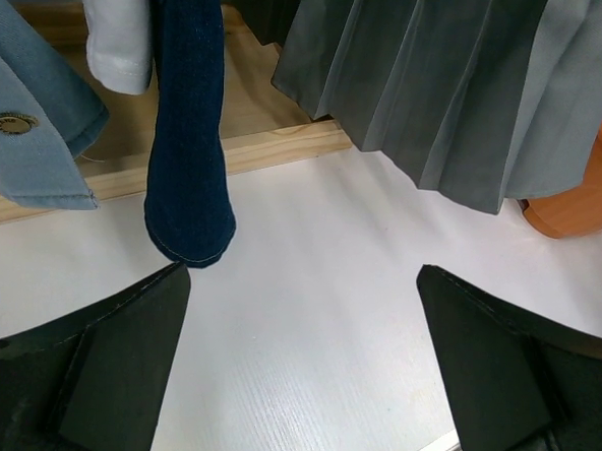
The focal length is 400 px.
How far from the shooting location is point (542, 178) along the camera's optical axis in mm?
330

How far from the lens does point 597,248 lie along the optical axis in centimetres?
57.6

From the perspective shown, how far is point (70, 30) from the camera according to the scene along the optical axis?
1.541 ft

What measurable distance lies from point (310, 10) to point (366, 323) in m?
0.330

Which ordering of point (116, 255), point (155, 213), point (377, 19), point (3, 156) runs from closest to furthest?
point (3, 156) → point (155, 213) → point (377, 19) → point (116, 255)

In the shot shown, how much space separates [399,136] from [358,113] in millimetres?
49

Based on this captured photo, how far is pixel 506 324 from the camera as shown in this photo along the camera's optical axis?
0.088 metres

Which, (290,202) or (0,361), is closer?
(0,361)

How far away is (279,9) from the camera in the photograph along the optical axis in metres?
0.441

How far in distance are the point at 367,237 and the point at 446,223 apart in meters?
0.121

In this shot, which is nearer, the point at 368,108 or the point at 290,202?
the point at 368,108

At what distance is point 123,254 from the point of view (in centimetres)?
40.1

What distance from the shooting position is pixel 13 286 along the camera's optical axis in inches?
14.34

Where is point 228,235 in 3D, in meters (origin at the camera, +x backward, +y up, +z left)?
(-0.294, -0.007, 0.053)

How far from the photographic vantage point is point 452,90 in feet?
1.049

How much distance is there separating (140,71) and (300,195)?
29.5cm

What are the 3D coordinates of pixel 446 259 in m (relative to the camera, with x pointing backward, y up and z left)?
(-0.498, -0.043, -0.186)

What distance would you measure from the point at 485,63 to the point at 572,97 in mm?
66

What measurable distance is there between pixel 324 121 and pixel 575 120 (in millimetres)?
267

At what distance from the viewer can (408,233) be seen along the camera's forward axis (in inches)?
19.70

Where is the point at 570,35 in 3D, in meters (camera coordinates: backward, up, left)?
(-0.244, 0.121, -0.172)

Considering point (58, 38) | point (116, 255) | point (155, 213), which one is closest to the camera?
point (155, 213)

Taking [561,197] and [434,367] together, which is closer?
[434,367]
